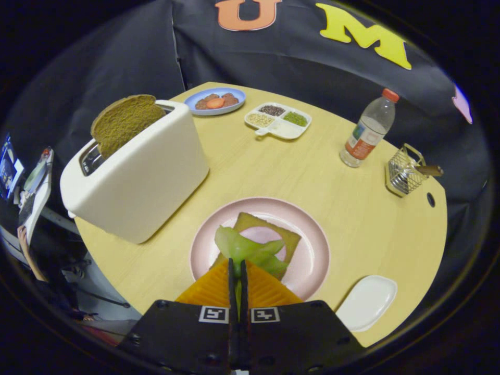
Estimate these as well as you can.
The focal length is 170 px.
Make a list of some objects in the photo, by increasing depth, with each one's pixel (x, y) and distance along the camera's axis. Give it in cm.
1. bread slice: [122, 121], 14.7 cm
2. white toaster: [129, 195], 16.3 cm
3. pink plate: [308, 269], 21.4 cm
4. bread slice: [245, 221], 24.9 cm
5. white divided tray: [280, 128], 38.1 cm

